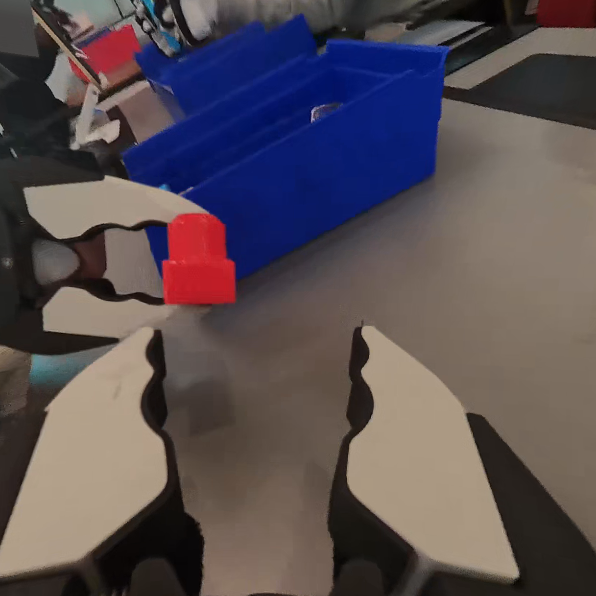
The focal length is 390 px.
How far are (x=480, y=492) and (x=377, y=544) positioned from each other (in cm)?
2.2

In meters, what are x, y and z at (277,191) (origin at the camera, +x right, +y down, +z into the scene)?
(-0.020, -0.087, 0.357)

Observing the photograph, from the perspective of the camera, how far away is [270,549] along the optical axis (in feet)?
0.638

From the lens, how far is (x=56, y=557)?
52 mm

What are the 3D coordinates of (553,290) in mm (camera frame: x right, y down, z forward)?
(165, -1, 279)

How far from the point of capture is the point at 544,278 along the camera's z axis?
288 mm

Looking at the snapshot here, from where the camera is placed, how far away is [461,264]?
1.060ft

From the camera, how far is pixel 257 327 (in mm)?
335

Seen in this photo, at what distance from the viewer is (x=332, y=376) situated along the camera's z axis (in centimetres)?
27.4

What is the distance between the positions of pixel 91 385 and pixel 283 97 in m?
0.501

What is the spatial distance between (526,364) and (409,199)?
21.7cm

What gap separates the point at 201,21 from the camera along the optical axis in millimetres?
1005

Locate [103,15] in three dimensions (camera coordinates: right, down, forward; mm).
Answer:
(-1979, -2757, 4261)

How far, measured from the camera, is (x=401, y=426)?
85 millimetres

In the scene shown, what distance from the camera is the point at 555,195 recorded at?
0.352 meters

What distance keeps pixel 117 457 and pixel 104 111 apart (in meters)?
1.677
